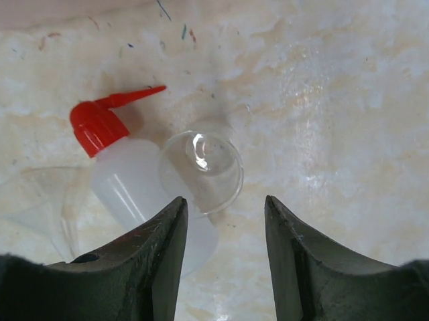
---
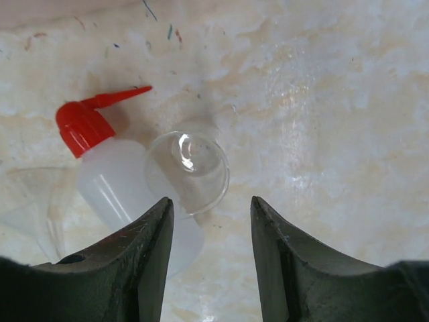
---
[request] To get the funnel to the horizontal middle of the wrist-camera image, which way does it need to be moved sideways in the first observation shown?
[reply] Right
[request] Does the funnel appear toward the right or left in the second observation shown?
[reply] Left
